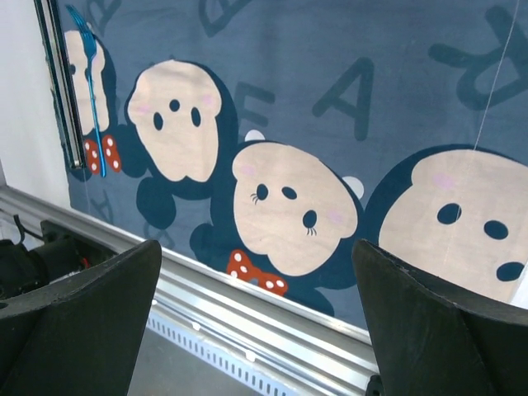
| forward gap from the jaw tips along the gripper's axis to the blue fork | 327 millimeters |
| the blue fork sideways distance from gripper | left 213 millimeters |
